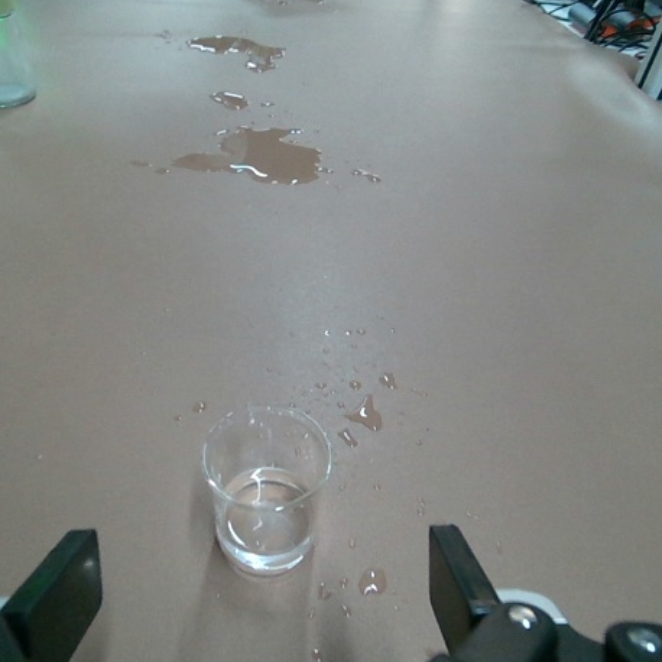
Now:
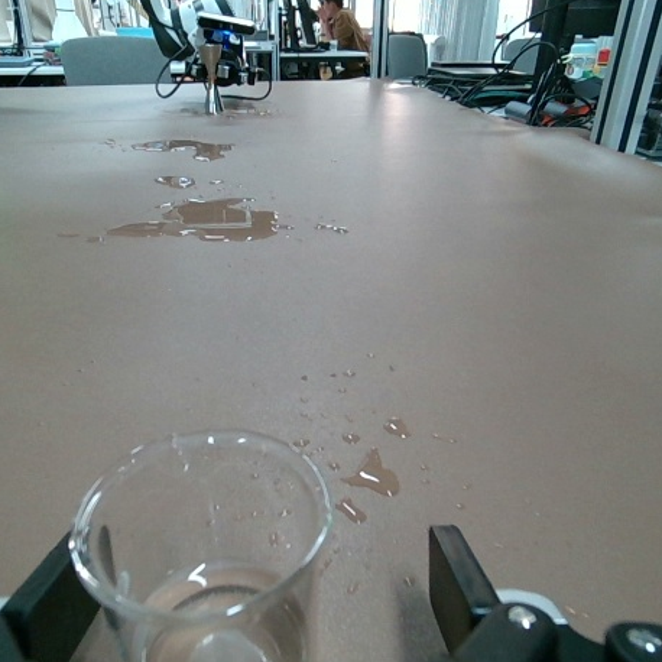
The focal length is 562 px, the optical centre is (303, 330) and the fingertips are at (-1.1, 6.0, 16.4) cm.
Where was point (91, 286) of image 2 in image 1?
[164, 225]
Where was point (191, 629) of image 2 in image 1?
[251, 510]
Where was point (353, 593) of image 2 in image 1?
[343, 490]
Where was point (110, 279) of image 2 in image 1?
[179, 218]
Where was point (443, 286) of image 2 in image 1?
[452, 252]
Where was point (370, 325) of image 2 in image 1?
[385, 287]
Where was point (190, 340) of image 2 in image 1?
[244, 288]
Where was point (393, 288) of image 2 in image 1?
[410, 250]
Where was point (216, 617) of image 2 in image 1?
[267, 509]
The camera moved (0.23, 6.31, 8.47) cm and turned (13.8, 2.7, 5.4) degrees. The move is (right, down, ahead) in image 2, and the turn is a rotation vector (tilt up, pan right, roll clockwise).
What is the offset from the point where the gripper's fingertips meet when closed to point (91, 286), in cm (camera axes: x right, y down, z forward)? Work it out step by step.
Same point in image 1: (164, 225)
Lens distortion: small
Corrected for the turn = (164, 225) rotated by (-13.8, -2.7, -5.4) degrees = (135, 376)
Shift in y = 376 - 286 = 90 px
Pixels from centre = 376 - 330 = 46 px
Depth = (focal length * move down - pixels from centre * move ahead) / shift = (562 * 6.31 - 46 * 8.47) / 90 = (3546.22 - 389.62) / 90 = 3156.6 / 90 = 35.1 cm
Right of the camera = (x - centre x) * depth / focal length = (91 - 303) * 35.1 / 562 = -13.2 cm
Down from the camera = (y - centre y) * depth / focal length = (286 - 330) * 35.1 / 562 = -2.7 cm
From the fingertips = (right, down, depth) - fingertips = (-13.2, -2.7, 35.1) - (-1.1, 6.0, 16.4) = (-12.1, -8.7, 18.7) cm
Would closing now pinch that exact spot? no
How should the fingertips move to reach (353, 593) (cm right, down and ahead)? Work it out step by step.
Same point in image 1: (343, 490)
Lens distortion: small
Corrected for the turn = (343, 490) rotated by (-13.8, -2.7, -5.4) degrees = (342, 646)
Shift in y = 646 - 593 = 53 px
Pixels from centre = 646 - 330 = 316 px
Depth = (focal length * move down - pixels from centre * move ahead) / shift = (562 * 6.31 - 316 * 8.47) / 53 = (3546.22 - 2676.52) / 53 = 869.7 / 53 = 16.4 cm
Right of the camera = (x - centre x) * depth / focal length = (353 - 303) * 16.4 / 562 = 1.5 cm
Down from the camera = (y - centre y) * depth / focal length = (593 - 330) * 16.4 / 562 = 7.7 cm
From the fingertips = (right, down, depth) - fingertips = (1.5, 7.7, 16.4) - (-1.1, 6.0, 16.4) = (2.6, 1.7, 0.0) cm
Would closing now pinch that exact spot? maybe
